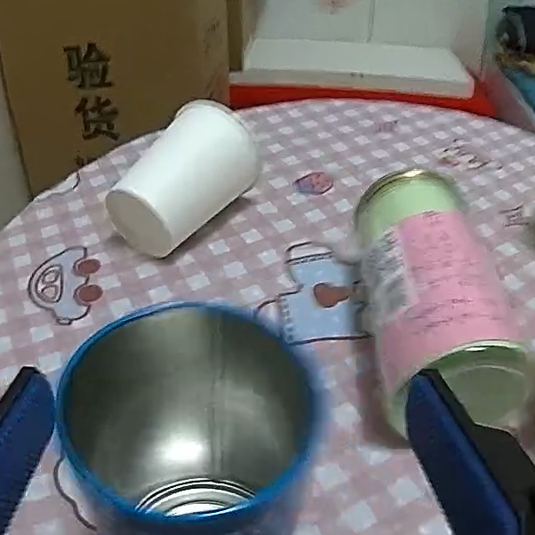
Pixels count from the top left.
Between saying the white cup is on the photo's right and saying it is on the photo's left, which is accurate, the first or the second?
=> the second
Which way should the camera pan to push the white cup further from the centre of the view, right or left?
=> right
